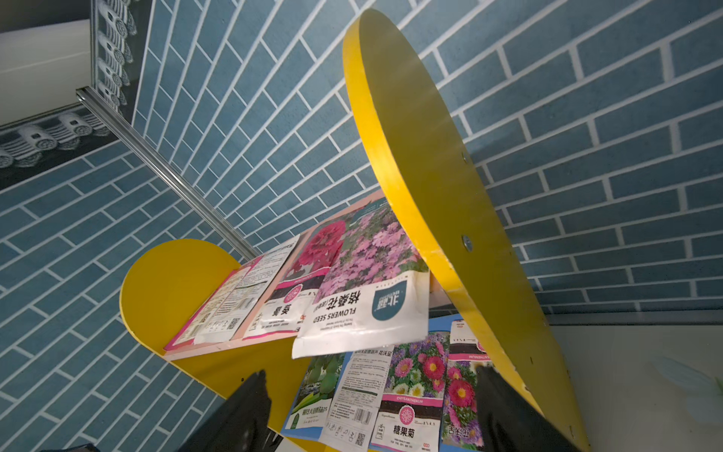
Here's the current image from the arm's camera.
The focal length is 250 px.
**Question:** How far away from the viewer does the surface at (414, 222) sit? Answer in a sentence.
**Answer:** The picture puts the surface at (414, 222) at a depth of 126mm.

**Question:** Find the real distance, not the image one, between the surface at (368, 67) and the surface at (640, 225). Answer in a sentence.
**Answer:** The segment joining the surface at (368, 67) and the surface at (640, 225) has a length of 453mm.

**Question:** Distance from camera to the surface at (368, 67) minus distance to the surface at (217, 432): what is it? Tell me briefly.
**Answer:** Depth-wise, the surface at (368, 67) exceeds the surface at (217, 432) by 58mm.

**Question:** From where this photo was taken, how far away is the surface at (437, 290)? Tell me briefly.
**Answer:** From the lens, the surface at (437, 290) is about 153mm away.

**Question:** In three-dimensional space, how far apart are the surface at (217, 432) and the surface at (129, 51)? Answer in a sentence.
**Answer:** The straight-line distance between the surface at (217, 432) and the surface at (129, 51) is 744mm.

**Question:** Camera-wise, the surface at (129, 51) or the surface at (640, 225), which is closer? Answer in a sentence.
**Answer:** The nearer to the camera, of the surface at (129, 51) and the surface at (640, 225), is the surface at (640, 225).

